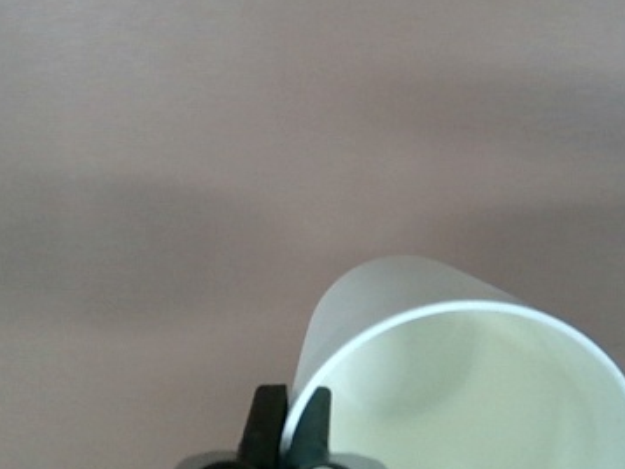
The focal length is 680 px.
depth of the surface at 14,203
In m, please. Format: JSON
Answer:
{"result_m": 0.329}
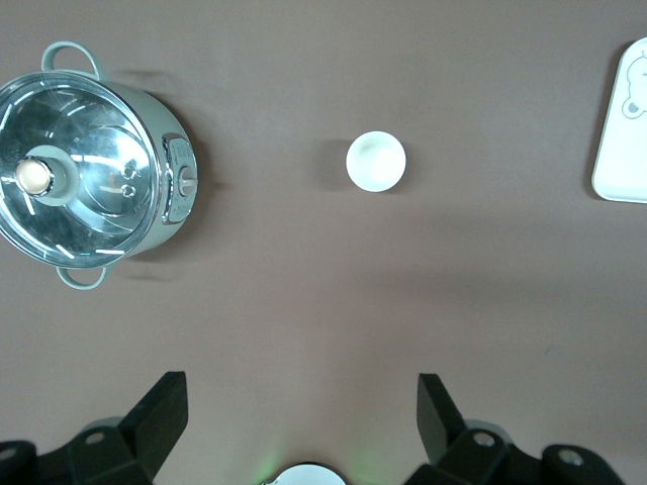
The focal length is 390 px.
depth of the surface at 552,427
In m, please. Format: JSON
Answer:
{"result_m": 0.670}
